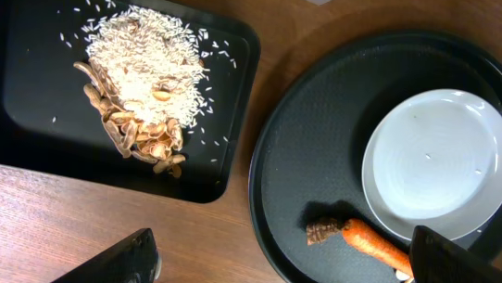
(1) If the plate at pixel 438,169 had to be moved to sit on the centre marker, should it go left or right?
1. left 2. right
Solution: 1
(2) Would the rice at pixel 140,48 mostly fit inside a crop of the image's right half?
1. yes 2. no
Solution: 2
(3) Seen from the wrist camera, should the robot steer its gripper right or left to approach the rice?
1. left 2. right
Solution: 1
